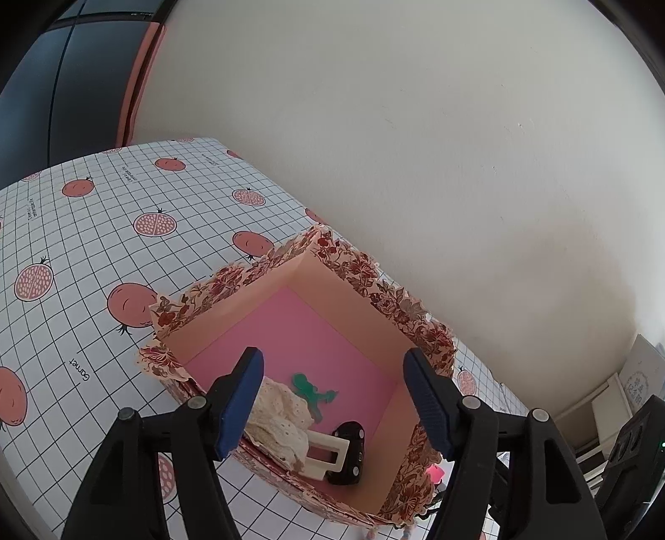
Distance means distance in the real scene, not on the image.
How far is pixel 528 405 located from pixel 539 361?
178 millimetres

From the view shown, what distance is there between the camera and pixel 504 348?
0.53 metres

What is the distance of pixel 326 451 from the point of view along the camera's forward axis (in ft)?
0.69

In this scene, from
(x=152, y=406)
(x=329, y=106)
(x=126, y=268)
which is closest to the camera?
(x=152, y=406)

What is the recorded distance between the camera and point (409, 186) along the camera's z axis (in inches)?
20.52

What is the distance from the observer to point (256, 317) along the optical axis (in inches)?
12.04

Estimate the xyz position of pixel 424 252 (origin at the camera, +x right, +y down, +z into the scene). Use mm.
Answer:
(207, -41, 557)

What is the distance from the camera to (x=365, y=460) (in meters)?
0.23

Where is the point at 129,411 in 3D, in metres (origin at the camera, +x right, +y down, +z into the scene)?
(-0.067, 0.045, 0.055)

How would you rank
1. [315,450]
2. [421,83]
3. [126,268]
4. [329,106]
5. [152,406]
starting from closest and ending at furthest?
[152,406], [315,450], [126,268], [421,83], [329,106]

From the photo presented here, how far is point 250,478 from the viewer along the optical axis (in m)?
0.17

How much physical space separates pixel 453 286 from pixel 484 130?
1.179ft

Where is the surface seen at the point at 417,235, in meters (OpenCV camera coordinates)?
(0.189, -0.079, 0.550)

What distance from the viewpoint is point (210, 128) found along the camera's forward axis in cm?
70.4

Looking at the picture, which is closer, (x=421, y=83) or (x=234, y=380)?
(x=234, y=380)

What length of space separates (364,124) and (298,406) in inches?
21.81

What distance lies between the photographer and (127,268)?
24.8 centimetres

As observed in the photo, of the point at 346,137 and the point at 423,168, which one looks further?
the point at 346,137

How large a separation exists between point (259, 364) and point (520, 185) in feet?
1.83

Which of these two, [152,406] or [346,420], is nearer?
[152,406]

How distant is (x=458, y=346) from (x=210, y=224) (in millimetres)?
542

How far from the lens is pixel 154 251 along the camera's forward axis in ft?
0.95

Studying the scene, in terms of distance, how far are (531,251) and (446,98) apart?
0.37 m
